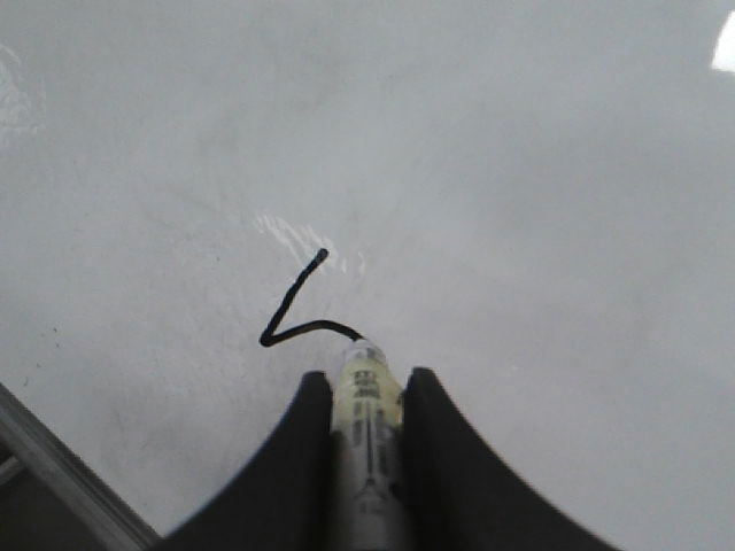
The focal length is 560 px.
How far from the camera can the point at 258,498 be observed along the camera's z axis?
0.234ft

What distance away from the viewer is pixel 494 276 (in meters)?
0.187

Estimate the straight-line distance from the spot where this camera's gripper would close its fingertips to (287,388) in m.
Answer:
0.107

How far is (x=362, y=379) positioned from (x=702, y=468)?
11.5cm

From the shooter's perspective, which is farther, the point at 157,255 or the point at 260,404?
the point at 157,255

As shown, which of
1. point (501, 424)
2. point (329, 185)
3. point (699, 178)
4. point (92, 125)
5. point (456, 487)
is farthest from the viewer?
point (92, 125)

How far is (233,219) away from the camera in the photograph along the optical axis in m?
0.233

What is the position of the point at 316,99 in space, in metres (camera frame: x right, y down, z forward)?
(-0.022, -0.064, 0.220)

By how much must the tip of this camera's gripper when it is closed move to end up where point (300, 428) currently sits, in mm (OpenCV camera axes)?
(-12, -6, -28)

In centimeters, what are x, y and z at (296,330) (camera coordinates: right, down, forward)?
(-2.9, 2.6, 21.7)

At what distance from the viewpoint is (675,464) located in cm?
16.3

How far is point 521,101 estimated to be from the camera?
0.613 ft

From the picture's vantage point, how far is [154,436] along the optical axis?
240 millimetres

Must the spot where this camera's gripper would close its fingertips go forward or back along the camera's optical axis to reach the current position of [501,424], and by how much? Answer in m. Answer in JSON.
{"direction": "forward", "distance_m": 0.067}

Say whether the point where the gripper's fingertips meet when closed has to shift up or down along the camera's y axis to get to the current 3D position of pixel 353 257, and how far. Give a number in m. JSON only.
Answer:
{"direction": "up", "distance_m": 0.034}

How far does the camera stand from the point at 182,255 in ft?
0.797

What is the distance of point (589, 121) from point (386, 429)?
128 millimetres

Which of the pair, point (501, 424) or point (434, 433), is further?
point (501, 424)

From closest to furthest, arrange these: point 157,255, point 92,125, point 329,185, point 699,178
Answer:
point 699,178 → point 329,185 → point 157,255 → point 92,125

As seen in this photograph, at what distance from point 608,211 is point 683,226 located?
21 millimetres

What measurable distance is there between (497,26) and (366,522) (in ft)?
0.552

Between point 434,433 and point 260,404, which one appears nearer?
point 434,433

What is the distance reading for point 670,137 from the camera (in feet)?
0.551

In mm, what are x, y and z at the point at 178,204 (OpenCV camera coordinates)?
(-84, -26, 246)

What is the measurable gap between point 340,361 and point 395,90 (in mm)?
102

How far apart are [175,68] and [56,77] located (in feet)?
0.253

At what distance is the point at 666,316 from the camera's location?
0.165 meters
